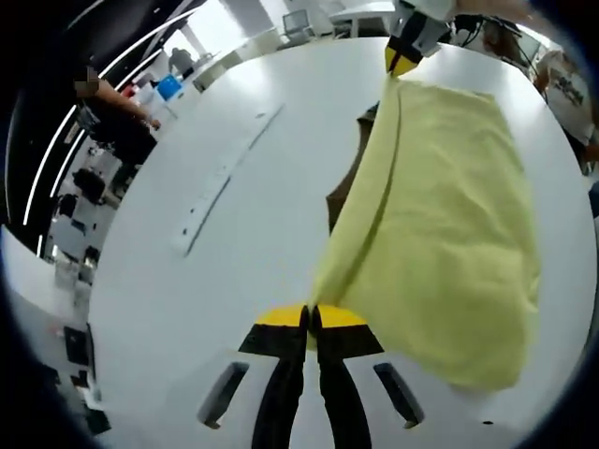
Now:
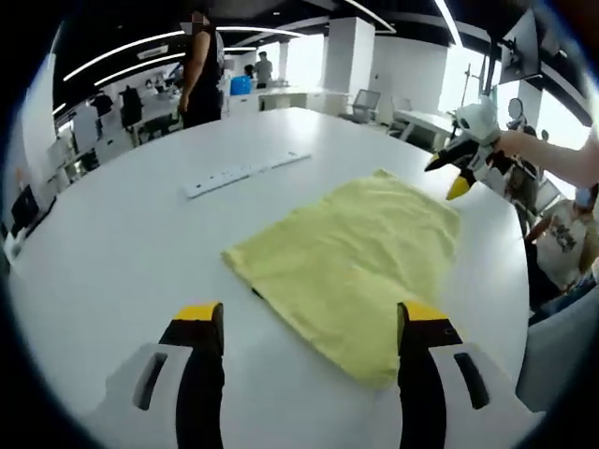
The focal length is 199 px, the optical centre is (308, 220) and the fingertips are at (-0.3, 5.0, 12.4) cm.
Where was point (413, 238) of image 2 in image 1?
[476, 159]
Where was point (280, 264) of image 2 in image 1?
[363, 291]
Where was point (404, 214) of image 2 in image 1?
[449, 129]
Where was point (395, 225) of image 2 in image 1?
[451, 151]
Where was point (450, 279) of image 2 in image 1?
[534, 201]
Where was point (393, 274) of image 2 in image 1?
[486, 230]
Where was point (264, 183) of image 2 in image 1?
[252, 171]
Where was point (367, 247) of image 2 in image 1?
[441, 203]
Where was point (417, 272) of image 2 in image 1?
[508, 211]
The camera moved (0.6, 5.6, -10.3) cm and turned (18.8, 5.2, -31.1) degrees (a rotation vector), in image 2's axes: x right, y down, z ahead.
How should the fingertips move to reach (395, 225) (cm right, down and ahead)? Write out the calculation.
Match in image 1: (451, 151)
Lens distortion: significant, but it mostly cancels in the depth
With the camera's turn undone = (451, 151) rotated by (-18.8, -5.2, 31.1) degrees = (423, 291)
Parallax in y = 291 - 225 = 66 px
Pixels from centre = 291 - 220 = 71 px
Depth = (focal length × move down - pixels from centre × move ahead) / parallax = (199 × 5.6 - 71 × (-10.3)) / 66 = (1114.4 - (-731.3)) / 66 = 1845.7 / 66 = 28.0 cm
Right of the camera ≈ 13.1 cm
Down from the camera ≈ 0.8 cm
From the fingertips = (right, down, depth) - fingertips = (13.1, 0.8, 28.0) - (-0.3, 5.0, 12.4) = (13.4, -4.2, 15.6) cm
Would closing now pinch that exact spot? no
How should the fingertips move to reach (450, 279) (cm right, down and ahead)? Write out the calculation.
Match in image 1: (534, 201)
Lens distortion: too large to triangulate
Depth ≈ 20.4 cm
Right of the camera ≈ 18.8 cm
Down from the camera ≈ 7.7 cm
From the fingertips = (right, down, depth) - fingertips = (18.8, 7.7, 20.4) - (-0.3, 5.0, 12.4) = (19.1, 2.7, 8.0) cm
Would closing now pinch that exact spot? no
